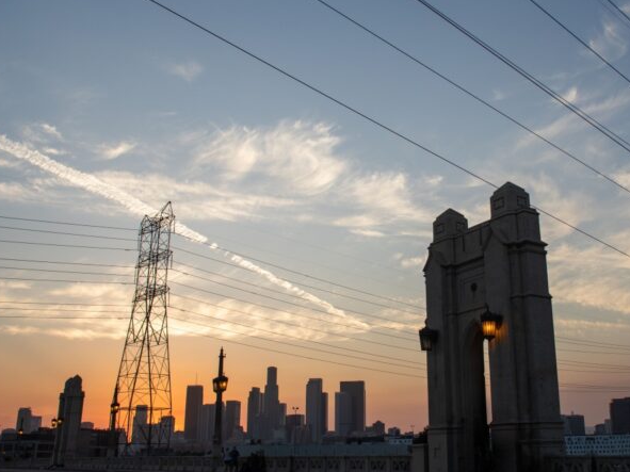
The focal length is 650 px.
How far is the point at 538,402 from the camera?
21.2 meters

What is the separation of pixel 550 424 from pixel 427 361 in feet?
19.9

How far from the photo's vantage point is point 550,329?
72.8 ft

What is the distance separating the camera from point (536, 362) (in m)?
21.6

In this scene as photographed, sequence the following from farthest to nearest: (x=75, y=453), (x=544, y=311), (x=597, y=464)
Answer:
(x=75, y=453), (x=544, y=311), (x=597, y=464)

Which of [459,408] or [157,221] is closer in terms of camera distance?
[459,408]

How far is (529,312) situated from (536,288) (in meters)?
0.96

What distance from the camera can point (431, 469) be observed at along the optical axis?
80.6 feet

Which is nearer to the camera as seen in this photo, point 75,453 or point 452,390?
point 452,390

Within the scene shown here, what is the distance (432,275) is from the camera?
1052 inches

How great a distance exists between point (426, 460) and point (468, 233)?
28.9ft

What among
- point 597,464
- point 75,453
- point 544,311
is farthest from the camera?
point 75,453

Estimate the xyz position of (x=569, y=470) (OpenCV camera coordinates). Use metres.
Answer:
(7.80, 7.18, 19.79)

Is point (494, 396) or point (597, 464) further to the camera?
point (494, 396)

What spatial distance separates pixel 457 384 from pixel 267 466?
12228 millimetres

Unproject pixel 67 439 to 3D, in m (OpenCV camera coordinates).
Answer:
(-23.94, 19.74, 63.75)

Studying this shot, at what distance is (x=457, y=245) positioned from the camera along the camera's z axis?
2608 centimetres

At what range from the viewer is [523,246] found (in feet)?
74.1

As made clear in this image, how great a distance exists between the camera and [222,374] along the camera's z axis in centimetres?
3456

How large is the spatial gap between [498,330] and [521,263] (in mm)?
2471

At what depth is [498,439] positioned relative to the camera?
22089 mm

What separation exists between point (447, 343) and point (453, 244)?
3977 millimetres

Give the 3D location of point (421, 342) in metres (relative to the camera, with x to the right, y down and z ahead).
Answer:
(4.29, 4.29, 26.10)
